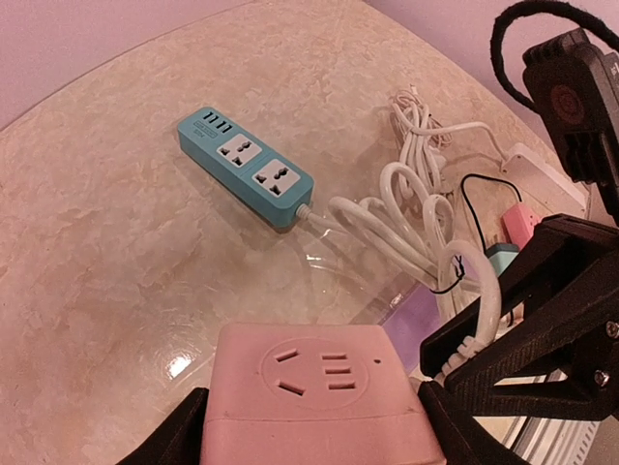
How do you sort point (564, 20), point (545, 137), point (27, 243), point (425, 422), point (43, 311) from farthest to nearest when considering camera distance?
point (545, 137), point (564, 20), point (27, 243), point (43, 311), point (425, 422)

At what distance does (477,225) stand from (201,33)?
481 millimetres

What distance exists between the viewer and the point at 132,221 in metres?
0.31

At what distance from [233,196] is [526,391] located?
0.31m

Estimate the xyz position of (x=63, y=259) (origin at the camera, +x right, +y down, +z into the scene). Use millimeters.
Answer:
(-243, 25, 275)

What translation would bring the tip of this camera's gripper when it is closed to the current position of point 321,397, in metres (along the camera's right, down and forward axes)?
(0.002, -0.008, -0.012)

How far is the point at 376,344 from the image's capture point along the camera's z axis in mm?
105

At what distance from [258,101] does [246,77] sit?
5.1cm

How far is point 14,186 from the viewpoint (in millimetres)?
289

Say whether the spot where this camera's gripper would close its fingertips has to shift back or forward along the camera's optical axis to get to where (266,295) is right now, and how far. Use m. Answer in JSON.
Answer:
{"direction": "forward", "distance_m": 0.214}

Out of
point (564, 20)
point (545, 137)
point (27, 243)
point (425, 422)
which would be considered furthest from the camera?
point (545, 137)

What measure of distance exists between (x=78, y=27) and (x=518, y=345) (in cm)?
52.3

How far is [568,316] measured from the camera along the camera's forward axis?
0.268 feet

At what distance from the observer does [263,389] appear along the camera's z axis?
0.08 metres

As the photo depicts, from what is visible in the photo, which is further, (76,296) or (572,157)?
(76,296)

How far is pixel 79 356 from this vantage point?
0.24 m

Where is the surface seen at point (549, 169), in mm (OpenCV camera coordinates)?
(355, -95, 416)

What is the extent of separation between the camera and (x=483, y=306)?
0.11 meters

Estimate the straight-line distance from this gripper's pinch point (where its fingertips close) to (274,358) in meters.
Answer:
0.02

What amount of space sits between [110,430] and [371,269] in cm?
29.3

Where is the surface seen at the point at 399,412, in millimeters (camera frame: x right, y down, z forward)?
(23, 47, 79)

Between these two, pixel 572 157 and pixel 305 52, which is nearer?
pixel 572 157

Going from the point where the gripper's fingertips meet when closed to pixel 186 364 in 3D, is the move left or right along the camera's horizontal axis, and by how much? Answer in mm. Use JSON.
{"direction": "left", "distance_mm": 108}

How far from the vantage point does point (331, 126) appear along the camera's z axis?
1.357 ft

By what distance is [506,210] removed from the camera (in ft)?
1.40

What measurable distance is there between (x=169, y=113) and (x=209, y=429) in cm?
38.5

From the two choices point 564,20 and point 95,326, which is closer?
point 95,326
